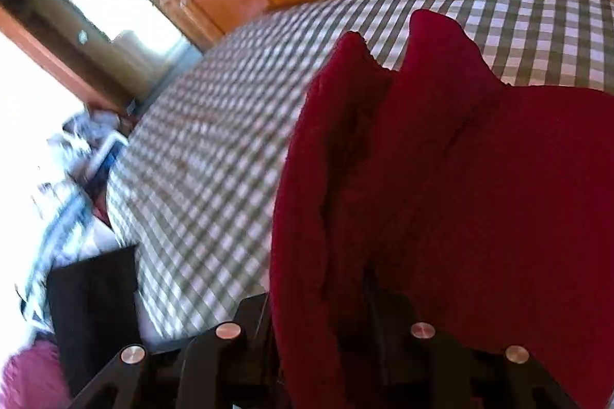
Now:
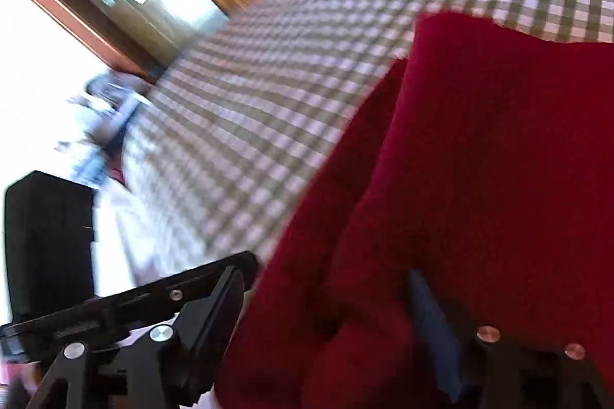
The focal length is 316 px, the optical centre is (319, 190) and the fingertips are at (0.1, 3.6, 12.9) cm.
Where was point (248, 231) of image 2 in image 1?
[218, 274]
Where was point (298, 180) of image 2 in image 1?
[258, 226]
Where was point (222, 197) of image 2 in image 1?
[194, 243]
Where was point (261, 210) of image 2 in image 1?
[228, 255]
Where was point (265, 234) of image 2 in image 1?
[231, 277]
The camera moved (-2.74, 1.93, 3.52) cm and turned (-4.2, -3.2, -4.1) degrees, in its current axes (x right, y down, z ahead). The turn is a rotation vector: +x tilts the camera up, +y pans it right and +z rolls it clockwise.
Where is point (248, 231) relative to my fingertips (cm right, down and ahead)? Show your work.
Same point in image 1: (218, 274)
Lens distortion: too large to triangulate
Depth by eye: about 27.8 cm
Right of the camera: about -6.4 cm
Down from the camera: about 3.7 cm
Offset = (right, down, depth) - fingertips = (-6.4, 3.7, 27.8) - (0.1, 3.6, 12.9) = (-6.5, 0.1, 14.9) cm
Would closing now pinch that exact spot? no
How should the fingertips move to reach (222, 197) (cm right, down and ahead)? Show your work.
Same point in image 1: (194, 243)
Lens distortion: too large to triangulate
Depth by eye: about 32.5 cm
Right of the camera: about -10.3 cm
Down from the camera: about 0.7 cm
Offset = (right, down, depth) - fingertips = (-10.3, 0.7, 32.5) - (0.1, 3.6, 12.9) = (-10.4, -2.9, 19.6) cm
Would closing now pinch that exact spot? no
